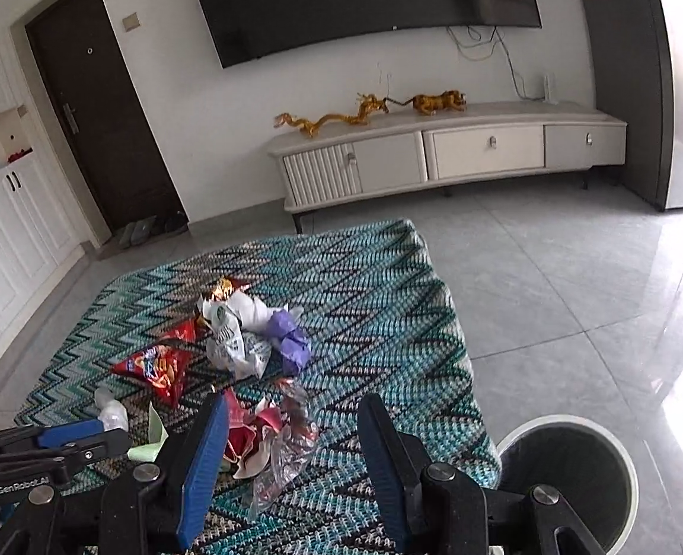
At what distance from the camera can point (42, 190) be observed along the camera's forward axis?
6.078ft

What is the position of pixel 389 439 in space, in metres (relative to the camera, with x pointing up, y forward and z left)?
(-0.043, 0.090, -0.014)

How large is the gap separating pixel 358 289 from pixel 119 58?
2463 mm

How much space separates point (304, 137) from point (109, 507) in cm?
157.0

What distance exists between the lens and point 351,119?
5.034 ft

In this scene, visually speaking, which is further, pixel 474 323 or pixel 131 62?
pixel 131 62

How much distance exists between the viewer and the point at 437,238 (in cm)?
140.8

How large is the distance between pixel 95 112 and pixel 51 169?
514mm

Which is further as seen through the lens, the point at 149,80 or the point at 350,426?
the point at 149,80

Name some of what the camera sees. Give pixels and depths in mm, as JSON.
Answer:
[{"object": "dark door", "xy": [92, 118], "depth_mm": 1962}, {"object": "low TV cabinet", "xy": [447, 150], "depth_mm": 1465}, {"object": "round trash bin", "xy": [572, 482], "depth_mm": 437}, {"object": "red wrapper", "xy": [249, 432], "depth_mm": 255}]

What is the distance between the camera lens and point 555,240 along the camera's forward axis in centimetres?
126.5

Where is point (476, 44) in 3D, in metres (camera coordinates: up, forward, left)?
(1.147, 1.437, -0.695)

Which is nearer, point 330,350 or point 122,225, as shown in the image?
point 330,350

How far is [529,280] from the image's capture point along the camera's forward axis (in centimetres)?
111.2

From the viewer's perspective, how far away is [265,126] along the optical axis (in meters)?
1.609

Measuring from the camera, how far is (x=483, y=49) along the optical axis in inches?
57.13

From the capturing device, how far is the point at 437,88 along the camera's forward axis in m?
1.567

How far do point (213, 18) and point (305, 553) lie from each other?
5.823ft
